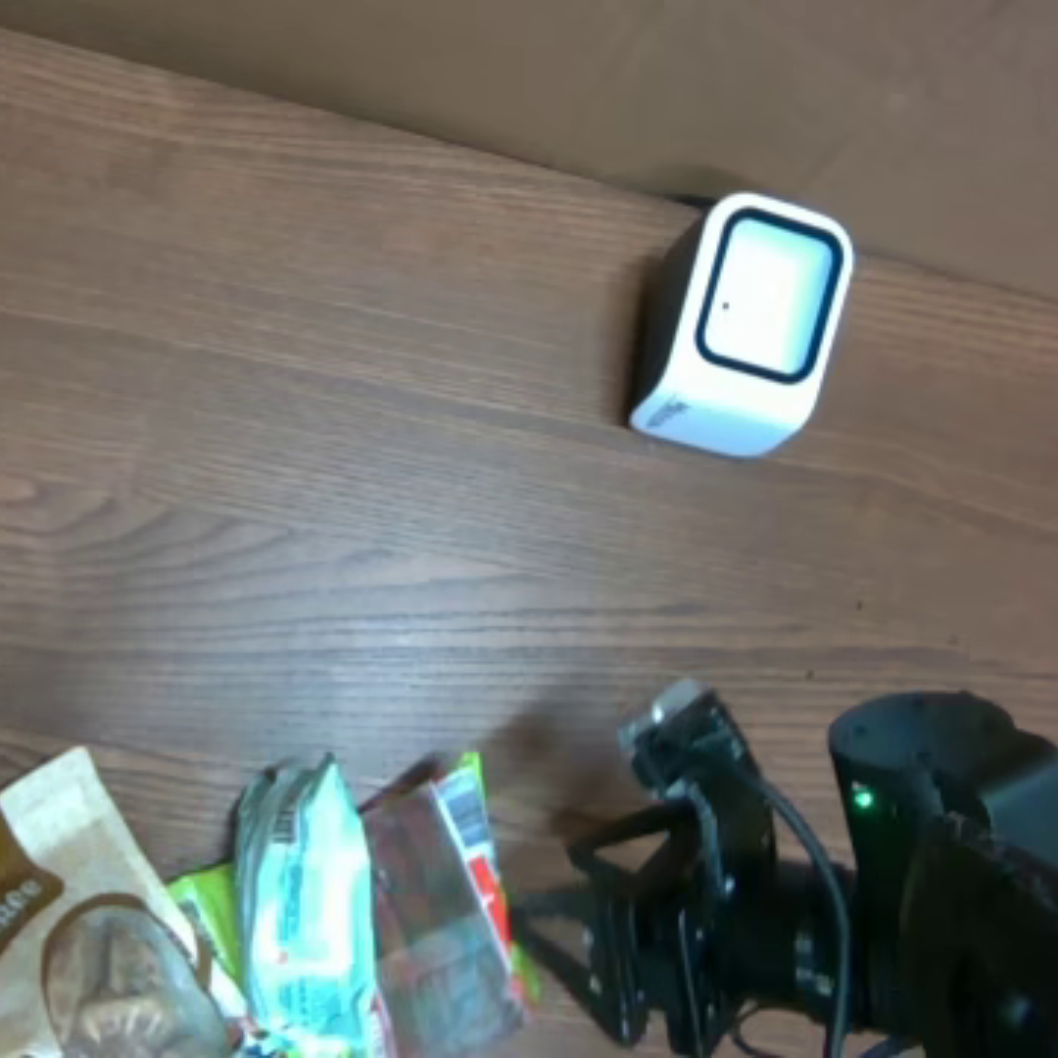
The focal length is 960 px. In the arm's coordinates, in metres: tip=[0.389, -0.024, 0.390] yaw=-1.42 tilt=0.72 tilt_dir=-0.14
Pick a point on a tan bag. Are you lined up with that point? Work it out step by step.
Tan bag: at (51, 965)
Spot straight below the gripper: (194, 775)
Error right in the image ≈ -0.058 m
Error up in the image ≈ -0.078 m
Image right, in the arm's axes = (cos(yaw), sin(yaw)) = (cos(-1.42), sin(-1.42)) = (0.150, -0.989)
Image up, in the arm's axes = (-sin(yaw), cos(yaw)) = (0.989, 0.150)
Move = error right · image right + error up · image up = -0.058 · (0.150, -0.989) + (-0.078) · (0.989, 0.150) = (-0.086, 0.046) m
Goal = tip + move = (0.389, -0.024) + (-0.086, 0.046) = (0.303, 0.022) m
Distance to move = √((-0.086)² + 0.046²) = 0.098 m
Lined up (within 0.02 m)? 0.098 ≥ 0.02, so no
